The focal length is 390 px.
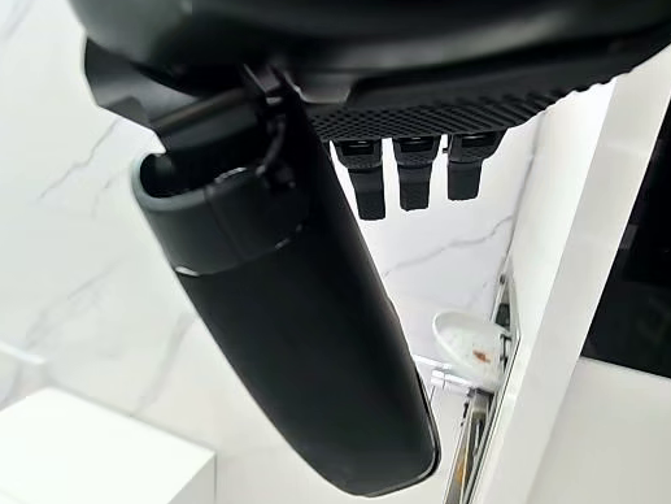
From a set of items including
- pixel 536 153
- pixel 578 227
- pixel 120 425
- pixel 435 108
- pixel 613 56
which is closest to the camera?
pixel 613 56

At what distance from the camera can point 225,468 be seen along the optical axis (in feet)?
3.48

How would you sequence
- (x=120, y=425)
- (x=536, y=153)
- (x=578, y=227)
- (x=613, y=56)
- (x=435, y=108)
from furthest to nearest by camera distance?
1. (x=120, y=425)
2. (x=536, y=153)
3. (x=578, y=227)
4. (x=435, y=108)
5. (x=613, y=56)

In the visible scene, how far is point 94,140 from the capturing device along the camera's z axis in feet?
3.23

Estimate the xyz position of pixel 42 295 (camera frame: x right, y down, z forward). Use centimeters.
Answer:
(-81.5, 12.2, 112.9)

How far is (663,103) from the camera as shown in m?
0.28

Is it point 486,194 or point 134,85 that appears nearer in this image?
point 134,85

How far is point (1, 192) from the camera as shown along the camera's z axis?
1.10 metres

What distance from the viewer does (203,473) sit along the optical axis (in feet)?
3.30

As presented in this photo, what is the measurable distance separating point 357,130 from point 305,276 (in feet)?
0.15

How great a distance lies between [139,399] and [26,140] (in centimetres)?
73.5

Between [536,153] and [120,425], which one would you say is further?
[120,425]

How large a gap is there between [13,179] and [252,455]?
3.162ft

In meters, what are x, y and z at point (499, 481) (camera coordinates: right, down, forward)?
(0.166, 0.232, 0.379)

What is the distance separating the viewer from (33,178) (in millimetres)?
1063

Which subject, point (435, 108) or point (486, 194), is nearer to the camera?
point (435, 108)

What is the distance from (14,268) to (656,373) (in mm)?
1438

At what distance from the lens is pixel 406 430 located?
0.08 meters

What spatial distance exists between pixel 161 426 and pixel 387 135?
1226 mm

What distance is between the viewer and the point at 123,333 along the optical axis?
106.9 centimetres

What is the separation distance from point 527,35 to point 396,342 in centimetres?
5.2

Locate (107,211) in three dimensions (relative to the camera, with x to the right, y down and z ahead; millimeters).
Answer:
(-569, -101, 1012)

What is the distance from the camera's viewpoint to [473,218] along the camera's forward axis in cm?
84.5
